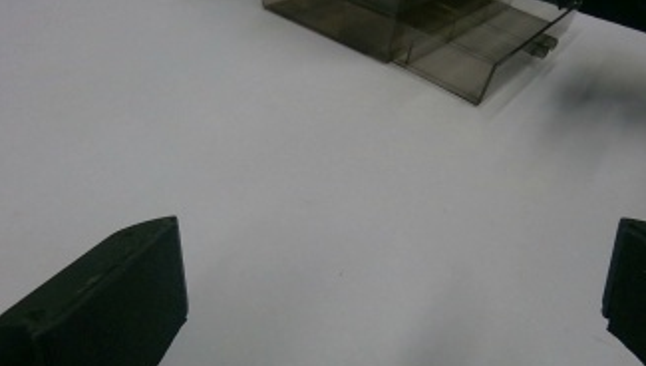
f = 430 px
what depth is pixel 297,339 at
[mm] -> Close to 162 millimetres.
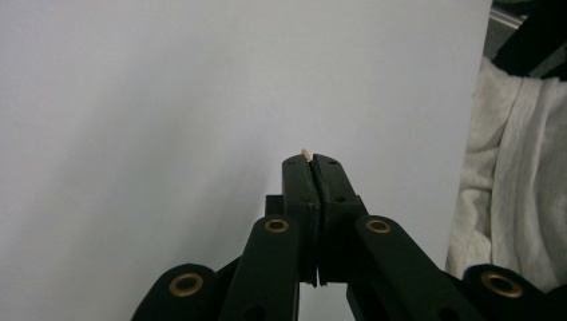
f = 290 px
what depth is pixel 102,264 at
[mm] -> Close to 150 millimetres.
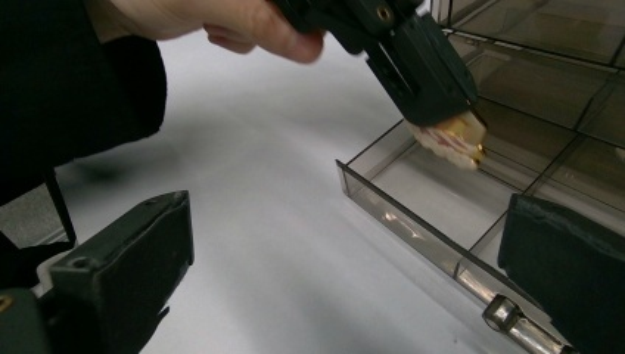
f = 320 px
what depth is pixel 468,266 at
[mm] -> Close to 134 millimetres.
